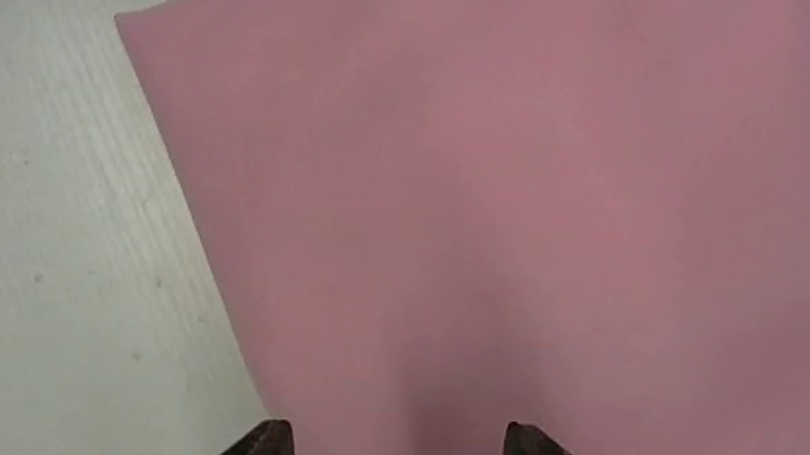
the pink cloth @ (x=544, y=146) side relative to gripper (left/right) = right
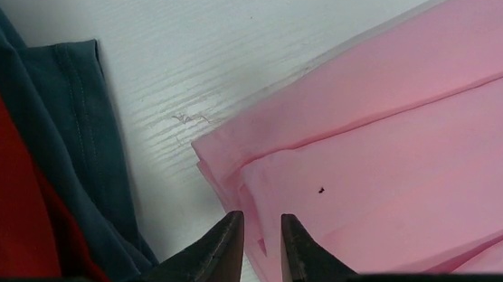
the cloth @ (x=414, y=151) side relative to gripper (left/right) = right
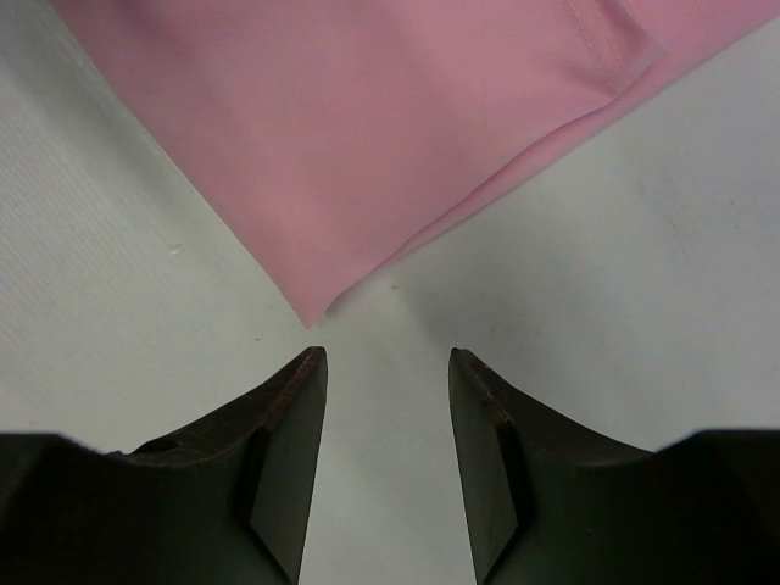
the pink cloth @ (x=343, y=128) side relative to gripper (left/right) = left
